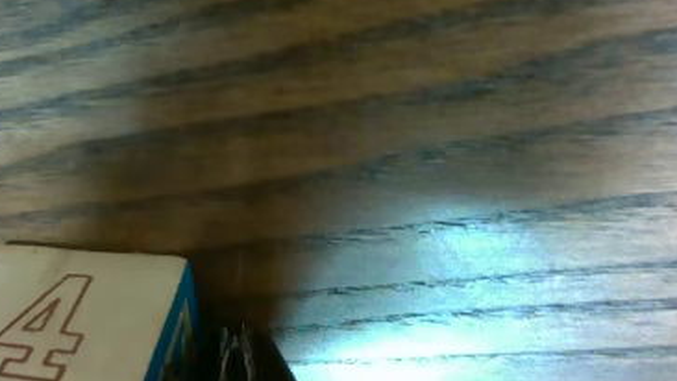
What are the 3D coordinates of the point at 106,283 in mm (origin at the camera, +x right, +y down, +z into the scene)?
(-32, 13, 81)

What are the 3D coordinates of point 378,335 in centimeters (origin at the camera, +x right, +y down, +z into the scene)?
(0.5, 2.2, 9.4)

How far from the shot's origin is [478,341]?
9.4 cm

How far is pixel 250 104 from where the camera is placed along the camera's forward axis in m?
0.072

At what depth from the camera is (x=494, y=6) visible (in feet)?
0.214

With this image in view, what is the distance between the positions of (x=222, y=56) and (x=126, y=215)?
2.9cm

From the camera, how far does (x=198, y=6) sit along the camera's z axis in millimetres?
65

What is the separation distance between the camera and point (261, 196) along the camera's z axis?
0.263 ft

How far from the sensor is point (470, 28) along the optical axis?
67mm

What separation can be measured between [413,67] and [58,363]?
5.6 cm

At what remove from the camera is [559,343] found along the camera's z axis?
0.093m

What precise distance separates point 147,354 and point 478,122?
49 millimetres

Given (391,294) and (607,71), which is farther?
(391,294)

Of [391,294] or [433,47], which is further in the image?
[391,294]

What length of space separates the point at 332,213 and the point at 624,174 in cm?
3.5

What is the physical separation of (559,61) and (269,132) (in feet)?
0.110

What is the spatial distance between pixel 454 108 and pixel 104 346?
5.2 centimetres

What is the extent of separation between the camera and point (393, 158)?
0.250 ft

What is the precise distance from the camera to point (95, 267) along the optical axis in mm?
83

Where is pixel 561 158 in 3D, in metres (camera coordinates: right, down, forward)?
(0.026, -0.004, 0.075)
